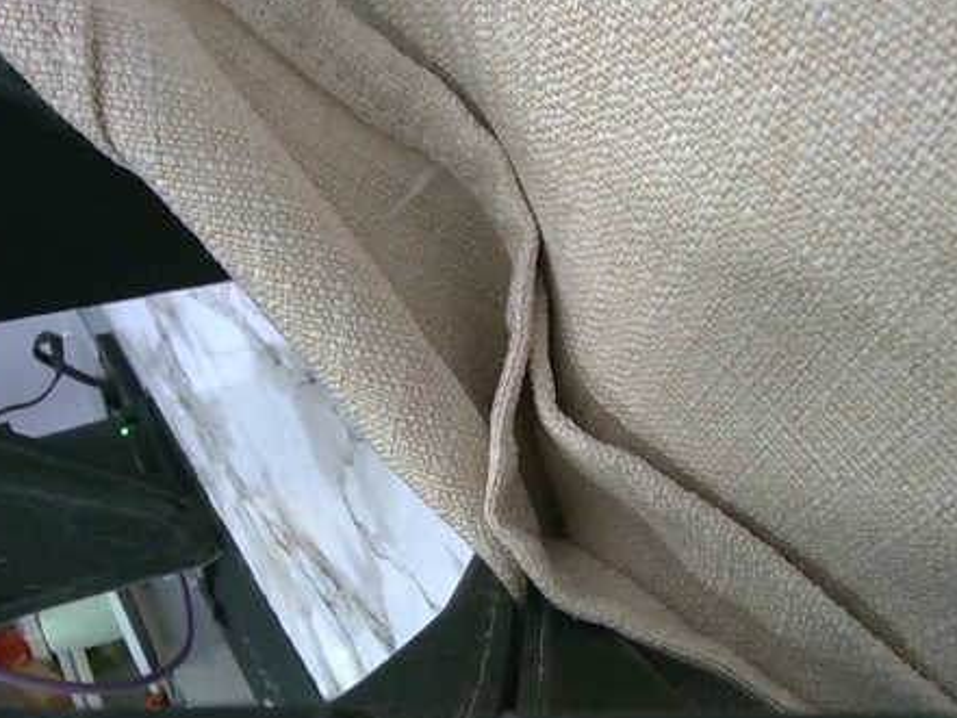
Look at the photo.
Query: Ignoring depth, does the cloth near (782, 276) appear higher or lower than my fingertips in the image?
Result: higher
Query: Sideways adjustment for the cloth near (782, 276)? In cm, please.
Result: 2.6 right
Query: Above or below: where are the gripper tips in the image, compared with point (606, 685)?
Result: above
